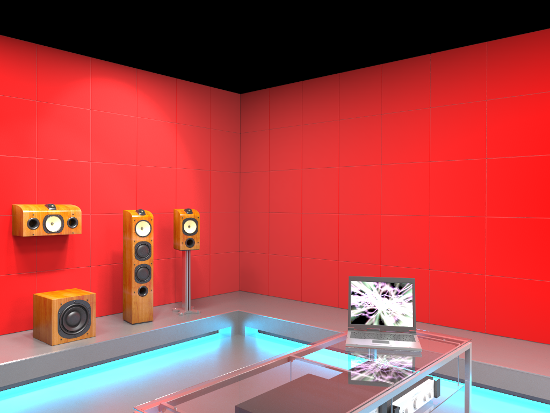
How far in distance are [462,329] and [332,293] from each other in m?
1.40

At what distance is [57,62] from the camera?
14.1ft

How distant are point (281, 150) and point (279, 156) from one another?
75 millimetres

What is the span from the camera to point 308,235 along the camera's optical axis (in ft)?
17.5

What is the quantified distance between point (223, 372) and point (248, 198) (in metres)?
2.58

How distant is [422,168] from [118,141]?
117 inches

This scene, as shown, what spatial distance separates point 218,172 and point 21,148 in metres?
2.27

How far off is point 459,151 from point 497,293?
1.27m

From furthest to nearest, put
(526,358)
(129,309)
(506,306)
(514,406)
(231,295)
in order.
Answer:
(231,295), (129,309), (506,306), (526,358), (514,406)

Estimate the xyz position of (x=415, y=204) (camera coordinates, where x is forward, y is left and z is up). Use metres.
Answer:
(4.50, -1.33, 0.02)

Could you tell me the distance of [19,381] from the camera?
334 cm

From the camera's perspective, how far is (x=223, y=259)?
5852 mm

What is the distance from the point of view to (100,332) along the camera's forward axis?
4.08 metres

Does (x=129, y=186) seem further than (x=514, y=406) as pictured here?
Yes

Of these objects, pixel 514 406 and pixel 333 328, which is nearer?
pixel 514 406

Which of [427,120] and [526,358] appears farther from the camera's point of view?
[427,120]

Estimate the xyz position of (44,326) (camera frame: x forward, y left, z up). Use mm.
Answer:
(3775, 1828, -951)

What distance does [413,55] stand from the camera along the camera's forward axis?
14.9ft

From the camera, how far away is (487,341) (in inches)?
152

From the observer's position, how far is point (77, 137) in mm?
4455

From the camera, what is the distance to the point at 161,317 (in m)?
4.62

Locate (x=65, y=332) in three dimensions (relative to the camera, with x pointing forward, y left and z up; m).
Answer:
(3.76, 1.65, -0.99)

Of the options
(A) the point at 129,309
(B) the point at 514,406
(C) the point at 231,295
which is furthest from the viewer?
(C) the point at 231,295
